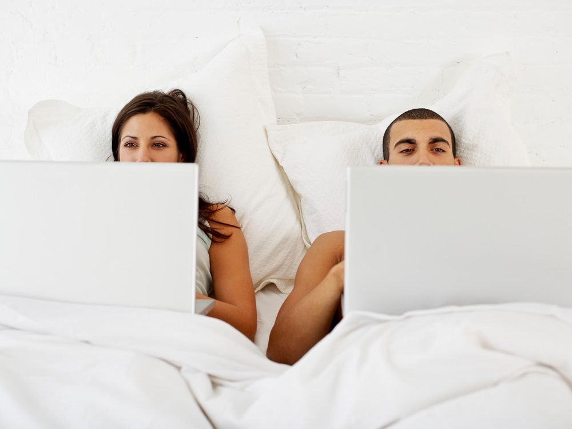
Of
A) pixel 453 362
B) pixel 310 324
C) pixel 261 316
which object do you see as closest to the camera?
pixel 453 362

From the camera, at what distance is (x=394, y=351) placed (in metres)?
0.72

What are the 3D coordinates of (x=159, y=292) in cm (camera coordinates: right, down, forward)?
(-20, 12, 79)

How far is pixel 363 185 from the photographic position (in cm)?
71

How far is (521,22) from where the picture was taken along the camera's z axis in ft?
5.62

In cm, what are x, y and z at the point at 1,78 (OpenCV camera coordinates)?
(-102, -49, 182)

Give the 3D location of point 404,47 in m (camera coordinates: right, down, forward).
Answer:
(0.41, -0.57, 1.74)

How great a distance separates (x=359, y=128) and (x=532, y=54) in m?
0.68

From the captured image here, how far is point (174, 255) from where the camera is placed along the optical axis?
2.51 ft

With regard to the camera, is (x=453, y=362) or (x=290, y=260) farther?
(x=290, y=260)

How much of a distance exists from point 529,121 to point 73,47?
162 centimetres

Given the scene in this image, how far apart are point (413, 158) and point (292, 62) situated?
2.07ft

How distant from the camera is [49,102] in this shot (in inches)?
64.4

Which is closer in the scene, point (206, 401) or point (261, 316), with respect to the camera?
point (206, 401)

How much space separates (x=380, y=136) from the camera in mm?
1578

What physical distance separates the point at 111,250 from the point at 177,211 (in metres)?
0.13

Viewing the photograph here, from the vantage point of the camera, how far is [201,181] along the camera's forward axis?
149cm

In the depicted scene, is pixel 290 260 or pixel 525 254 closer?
pixel 525 254

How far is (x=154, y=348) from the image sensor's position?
0.80 m

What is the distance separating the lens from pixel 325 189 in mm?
1509

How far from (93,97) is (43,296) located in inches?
45.9

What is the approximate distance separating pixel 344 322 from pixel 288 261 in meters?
0.75

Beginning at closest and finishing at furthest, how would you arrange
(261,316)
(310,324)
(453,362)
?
(453,362) → (310,324) → (261,316)
